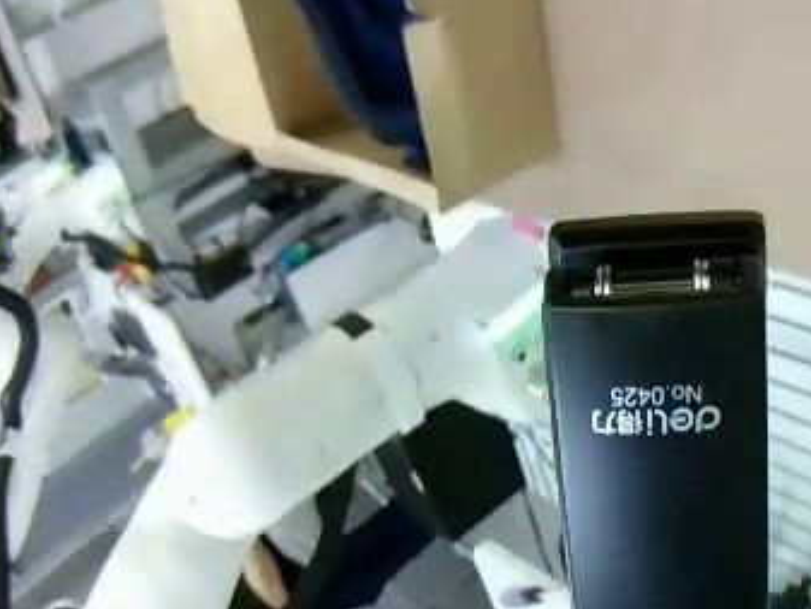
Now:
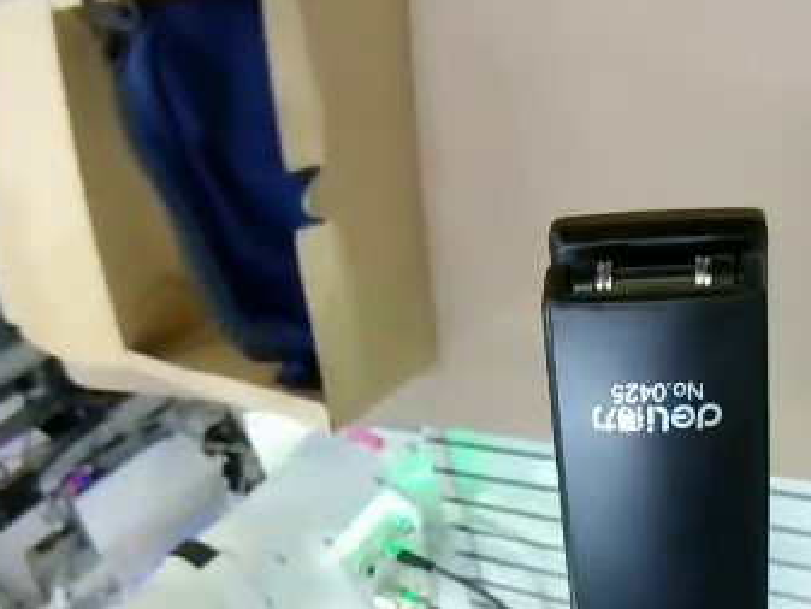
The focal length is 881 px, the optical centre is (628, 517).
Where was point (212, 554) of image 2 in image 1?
[368, 327]
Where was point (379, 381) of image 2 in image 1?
[489, 166]
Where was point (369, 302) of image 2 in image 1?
[480, 95]
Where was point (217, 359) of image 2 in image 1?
[357, 144]
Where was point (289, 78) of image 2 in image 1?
out of view
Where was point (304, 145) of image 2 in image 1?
out of view
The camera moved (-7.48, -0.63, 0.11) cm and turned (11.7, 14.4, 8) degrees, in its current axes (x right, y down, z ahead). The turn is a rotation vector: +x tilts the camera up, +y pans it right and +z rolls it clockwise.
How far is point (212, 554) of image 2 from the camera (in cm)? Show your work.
In image 1: (368, 327)
Lens distortion: too large to triangulate
Estimated depth ≈ 65.2 cm
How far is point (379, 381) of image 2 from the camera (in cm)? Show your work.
In image 1: (489, 166)
Lens distortion: too large to triangulate
Estimated depth ≈ 42.3 cm
